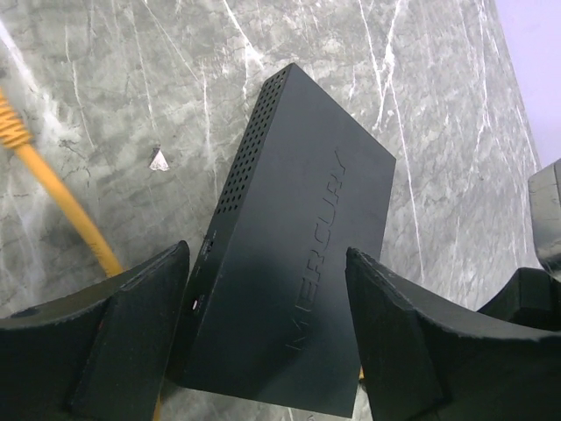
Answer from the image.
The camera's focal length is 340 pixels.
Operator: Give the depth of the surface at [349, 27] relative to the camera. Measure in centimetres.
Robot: Estimated at 25.9 centimetres.
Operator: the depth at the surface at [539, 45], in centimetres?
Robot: 51.5 centimetres.
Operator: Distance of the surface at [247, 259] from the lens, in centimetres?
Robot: Looks like 14.6 centimetres.
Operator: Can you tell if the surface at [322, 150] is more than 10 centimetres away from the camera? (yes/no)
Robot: yes
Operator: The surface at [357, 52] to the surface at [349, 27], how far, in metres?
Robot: Roughly 0.019 metres.
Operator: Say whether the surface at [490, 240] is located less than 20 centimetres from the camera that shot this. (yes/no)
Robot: no
